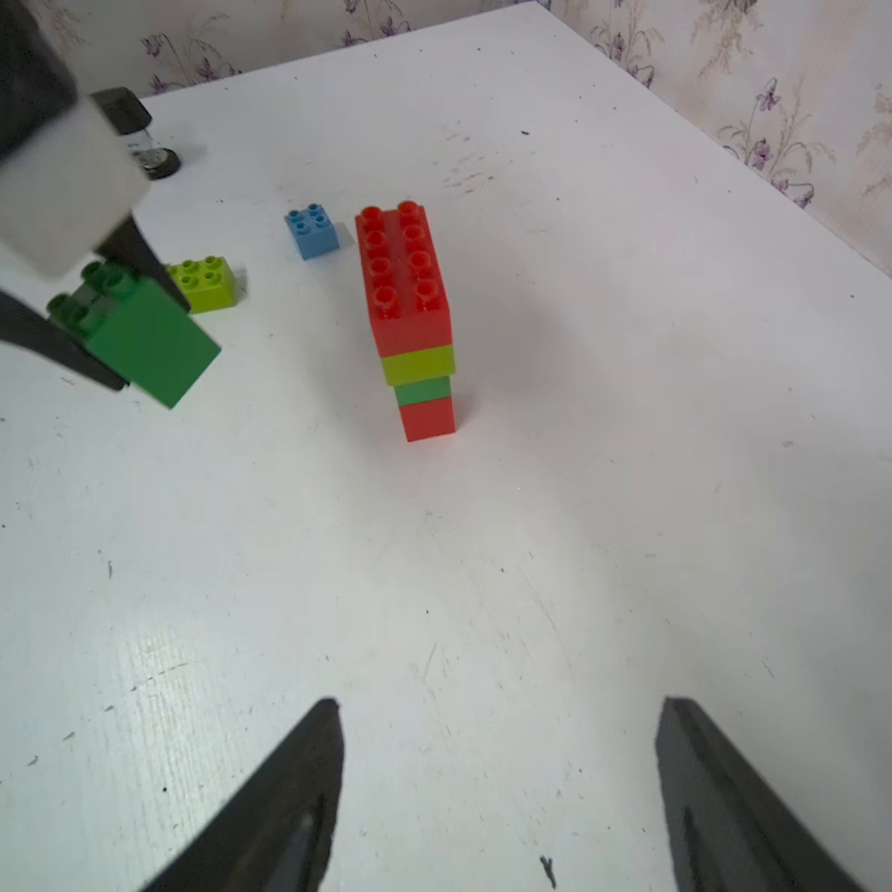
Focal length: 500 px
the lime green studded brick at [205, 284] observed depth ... 0.367m.
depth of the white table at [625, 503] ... 0.309m.
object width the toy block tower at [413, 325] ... 0.033m.
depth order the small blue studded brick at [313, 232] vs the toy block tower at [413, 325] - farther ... The small blue studded brick.
